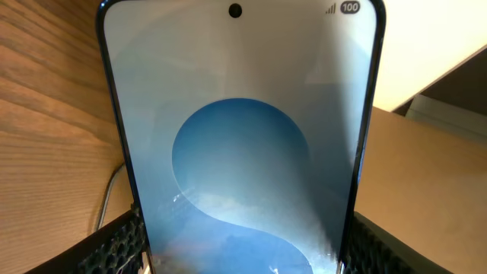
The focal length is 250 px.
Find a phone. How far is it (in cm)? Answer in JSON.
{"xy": [242, 75], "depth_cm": 7.1}
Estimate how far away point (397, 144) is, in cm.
74.9
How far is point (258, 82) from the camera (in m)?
0.072
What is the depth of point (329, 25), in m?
0.065
